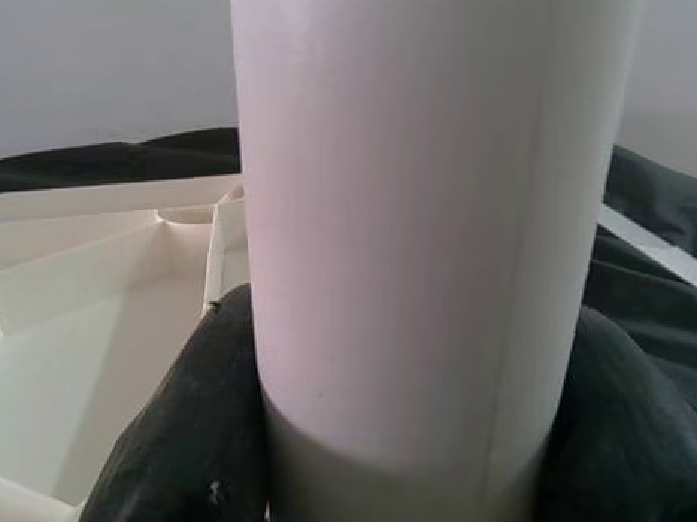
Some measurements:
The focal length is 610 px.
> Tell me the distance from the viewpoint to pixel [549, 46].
2.0 inches.
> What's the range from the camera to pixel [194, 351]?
2.8 inches.
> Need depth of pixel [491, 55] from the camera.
2.0 inches.
